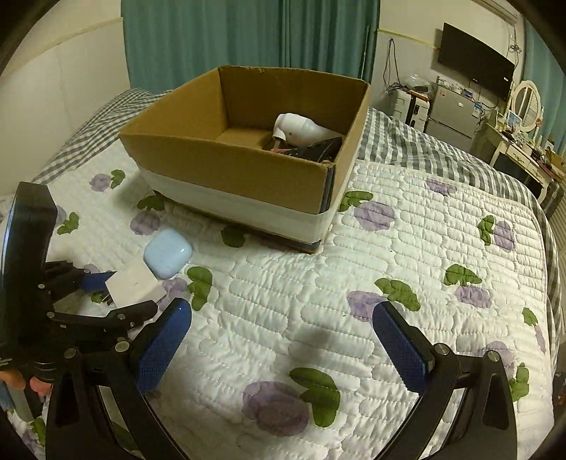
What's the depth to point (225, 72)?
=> 9.6 in
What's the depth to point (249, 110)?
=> 11.4 in
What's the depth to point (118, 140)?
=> 12.1 in
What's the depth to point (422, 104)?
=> 43.4 in
